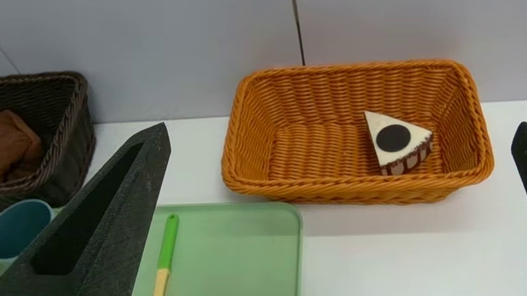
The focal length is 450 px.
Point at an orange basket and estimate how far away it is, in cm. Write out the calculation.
Position in the image: (297, 185)
Endpoints: (224, 142), (487, 127)
Apparent size = √((487 − 224)² + (142 − 127)²) = 263 px
Real size ≈ 30.0 cm
Depth = focal length × real size ÷ apparent size = 450 × 30.0 ÷ 263 = 51.3 cm
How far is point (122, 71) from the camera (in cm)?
62.9
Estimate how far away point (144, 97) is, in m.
0.668
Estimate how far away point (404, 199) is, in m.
0.539
